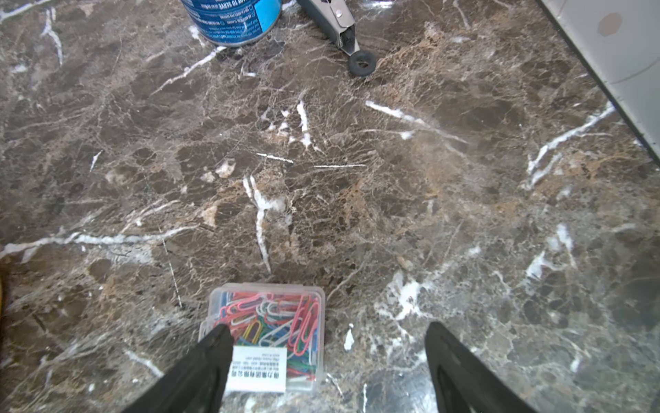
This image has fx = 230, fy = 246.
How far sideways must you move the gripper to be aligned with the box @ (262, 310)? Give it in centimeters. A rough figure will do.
left by 4 cm
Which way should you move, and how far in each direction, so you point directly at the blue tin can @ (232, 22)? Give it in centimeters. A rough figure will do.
left by 8 cm, up by 13 cm
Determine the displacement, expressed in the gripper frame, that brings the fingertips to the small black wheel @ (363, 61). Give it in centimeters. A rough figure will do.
right by 3 cm, up by 10 cm, forward by 16 cm
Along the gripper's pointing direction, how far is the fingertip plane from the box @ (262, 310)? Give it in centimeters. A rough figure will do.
~3 cm
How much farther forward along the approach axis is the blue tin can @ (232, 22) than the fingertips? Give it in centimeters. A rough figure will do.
~17 cm
